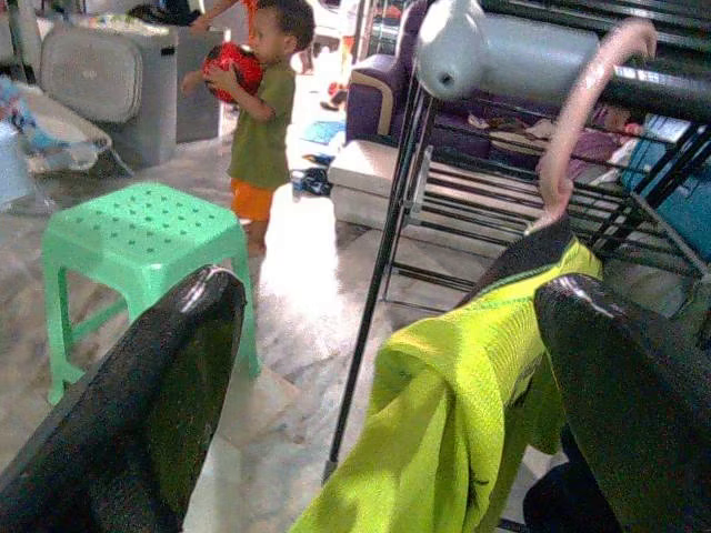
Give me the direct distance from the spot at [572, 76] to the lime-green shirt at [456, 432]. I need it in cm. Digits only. 14.5
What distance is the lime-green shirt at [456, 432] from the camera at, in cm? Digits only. 15.5
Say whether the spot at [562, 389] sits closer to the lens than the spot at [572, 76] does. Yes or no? yes
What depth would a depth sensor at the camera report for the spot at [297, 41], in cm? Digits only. 119.7
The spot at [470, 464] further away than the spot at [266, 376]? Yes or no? no
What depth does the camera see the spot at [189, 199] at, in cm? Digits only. 85.1
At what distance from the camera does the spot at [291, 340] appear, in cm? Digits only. 114.2
